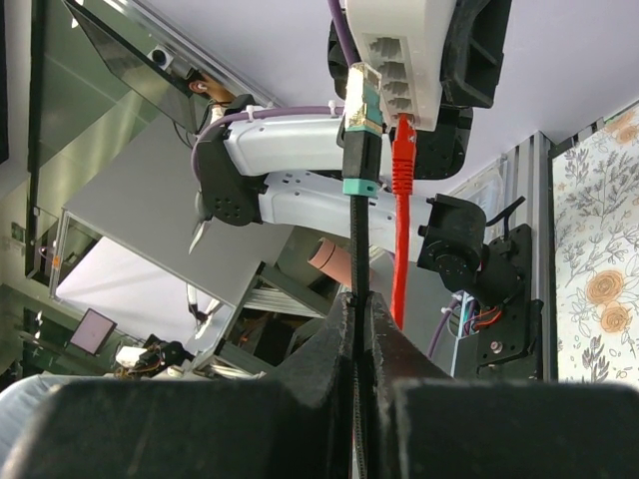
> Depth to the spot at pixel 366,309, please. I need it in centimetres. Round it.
Approximately 12 cm.
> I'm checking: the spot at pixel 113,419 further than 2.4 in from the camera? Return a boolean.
False
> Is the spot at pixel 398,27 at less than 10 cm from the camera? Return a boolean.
False
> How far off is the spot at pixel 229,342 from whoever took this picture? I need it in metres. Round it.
Approximately 2.18 m.
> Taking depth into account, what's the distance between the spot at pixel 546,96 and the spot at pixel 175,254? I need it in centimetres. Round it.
Approximately 199 cm.
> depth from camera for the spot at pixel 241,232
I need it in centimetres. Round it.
Approximately 246 cm.
